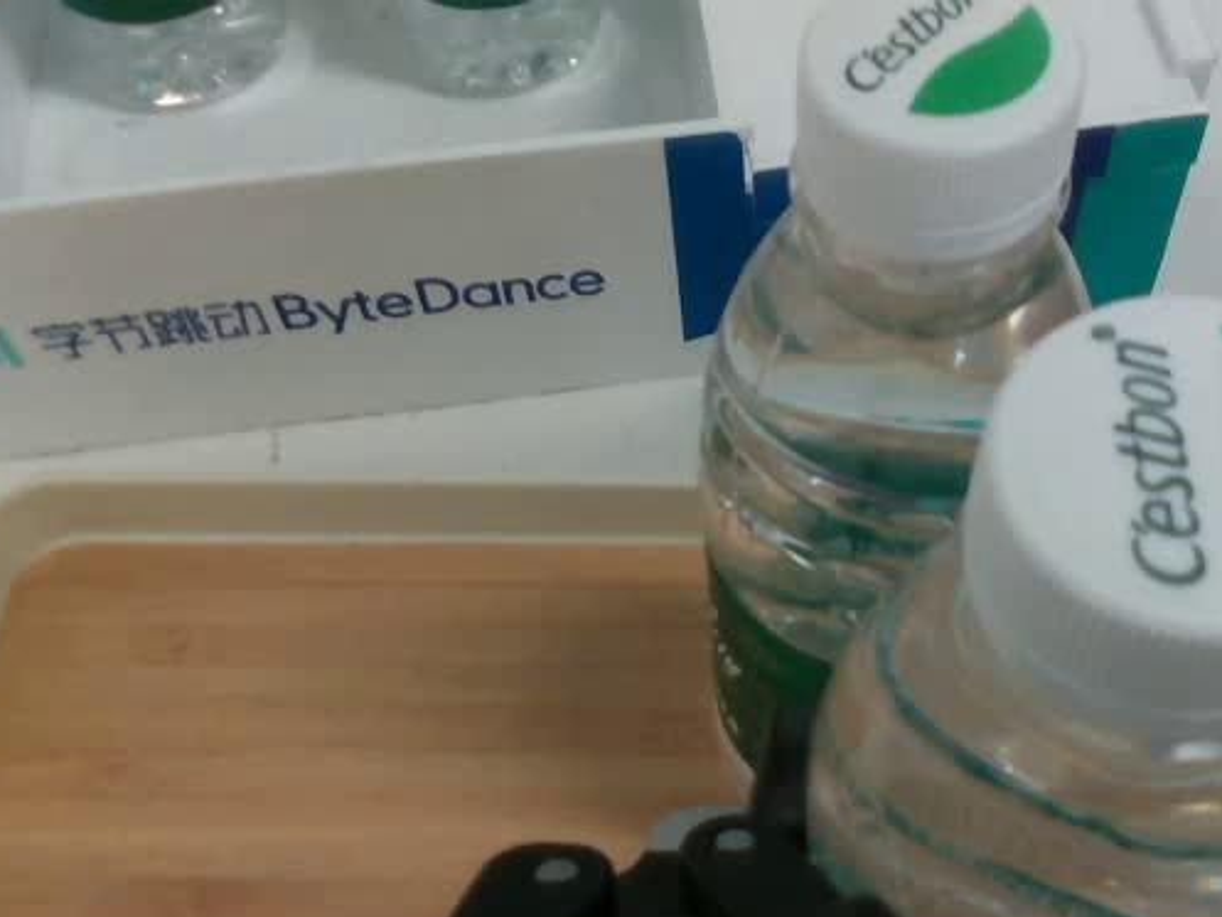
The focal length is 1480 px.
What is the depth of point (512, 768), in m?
0.322
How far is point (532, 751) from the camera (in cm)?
32.4
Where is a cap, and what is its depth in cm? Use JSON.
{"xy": [940, 104], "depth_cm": 16.7}
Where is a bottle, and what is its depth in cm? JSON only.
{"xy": [1033, 768], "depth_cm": 13.5}
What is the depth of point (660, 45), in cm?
44.3
